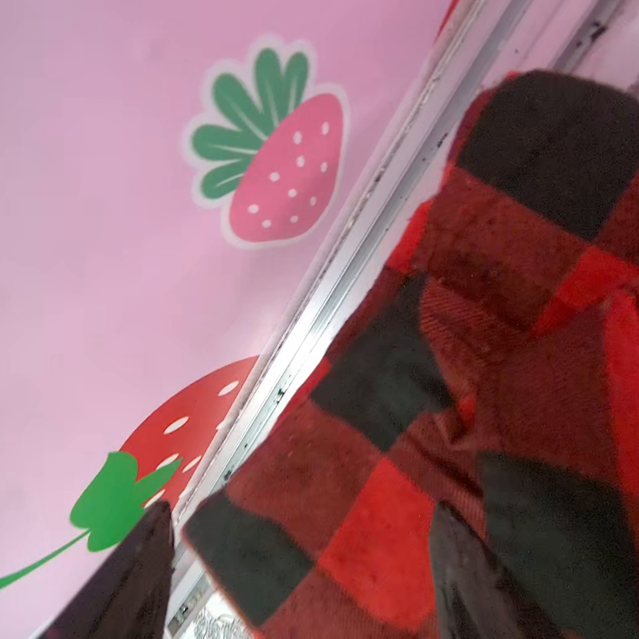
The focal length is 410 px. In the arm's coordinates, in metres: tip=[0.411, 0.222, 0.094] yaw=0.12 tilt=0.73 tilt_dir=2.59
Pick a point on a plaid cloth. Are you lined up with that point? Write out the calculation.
Plaid cloth: pixel (604, 368)
Where the gripper would land if lowered straight down: (367, 466)
Offset right in the picture ≈ 0.056 m
Offset up in the picture ≈ 0.036 m
Picture right, in the arm's axes = (cos(yaw), sin(yaw)) = (cos(0.12), sin(0.12)) = (0.993, 0.120)
Picture up, in the arm's axes = (-sin(yaw), cos(yaw)) = (-0.120, 0.993)
Move = offset right × picture right + offset up × picture up = 0.056 × (0.993, 0.120) + 0.036 × (-0.120, 0.993) = (0.051, 0.042) m
New position = tip + move = (0.411, 0.222) + (0.051, 0.042) = (0.462, 0.264) m
Length of the move = √(0.051² + 0.042²) = 0.066 m
Lined up (within 0.02 m)? 0.066 ≥ 0.02, so no
